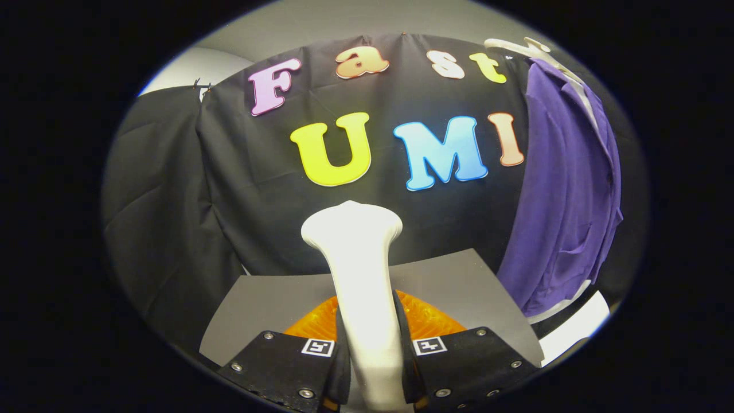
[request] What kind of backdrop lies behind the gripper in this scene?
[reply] The backdrop is a black cloth decorated with large colourful letters.
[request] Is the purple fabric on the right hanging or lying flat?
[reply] The purple fabric is hanging.
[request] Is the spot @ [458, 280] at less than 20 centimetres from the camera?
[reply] nope
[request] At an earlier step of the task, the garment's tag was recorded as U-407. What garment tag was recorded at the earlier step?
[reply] The garment tag was recorded as U-407.
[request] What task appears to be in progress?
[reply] The gripper appears to be holding a white handheld device, possibly to steam the garment hanging nearby.
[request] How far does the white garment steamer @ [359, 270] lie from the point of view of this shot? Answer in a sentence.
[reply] The distance between the lens and the white garment steamer @ [359, 270] is 12.0 centimetres.
